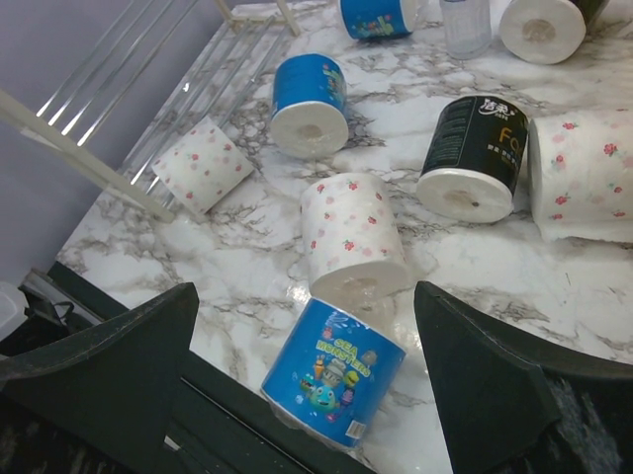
Prompt: The white red-dotted paper towel roll at (581, 150), relative to the gripper: left side or right side?
Response: right

Prompt: remaining end effector advance to the white red-dotted paper towel roll at (581, 150)?
Response: 19 cm

